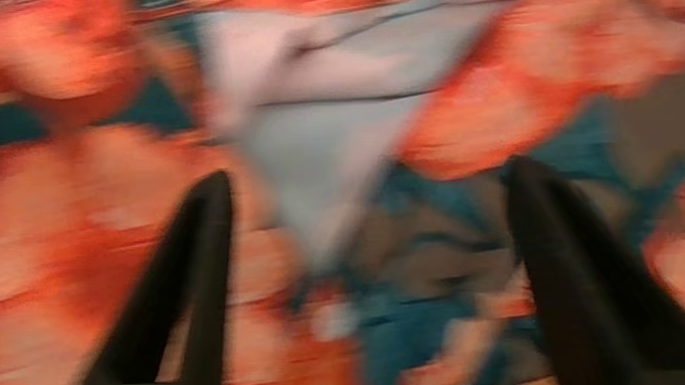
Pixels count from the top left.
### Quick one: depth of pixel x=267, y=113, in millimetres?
About 266 millimetres

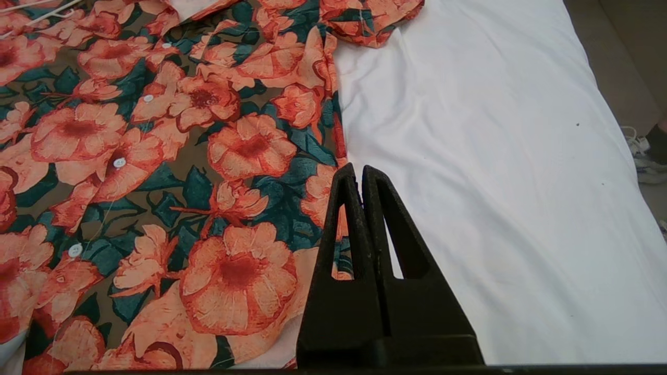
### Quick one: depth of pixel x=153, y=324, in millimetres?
About 281 millimetres

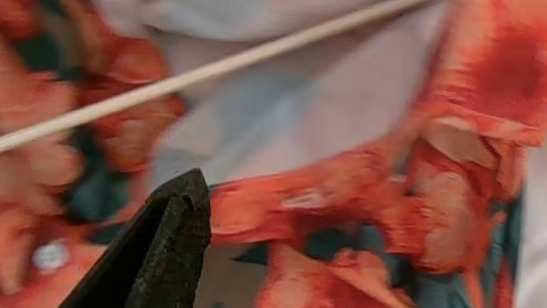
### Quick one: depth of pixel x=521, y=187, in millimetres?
About 342 millimetres

